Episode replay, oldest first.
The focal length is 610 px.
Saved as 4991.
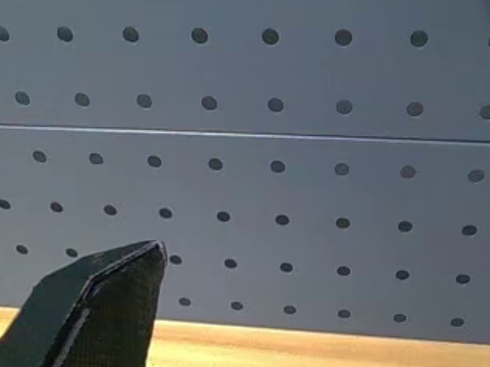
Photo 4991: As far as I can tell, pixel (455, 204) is 24.3 centimeters from the camera.
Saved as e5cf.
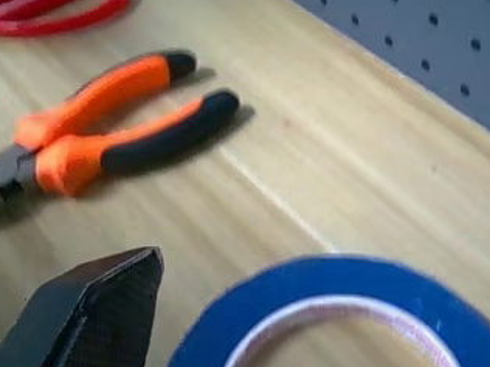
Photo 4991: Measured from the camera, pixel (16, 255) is 31.4 centimeters away.
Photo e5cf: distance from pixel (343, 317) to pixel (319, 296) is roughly 1.1 centimeters
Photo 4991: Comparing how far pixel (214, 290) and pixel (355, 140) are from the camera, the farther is pixel (214, 290).
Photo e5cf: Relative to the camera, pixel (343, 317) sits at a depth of 21.7 centimeters.
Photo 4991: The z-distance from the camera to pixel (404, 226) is 25.6 centimeters.
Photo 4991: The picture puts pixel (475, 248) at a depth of 25.3 centimeters.
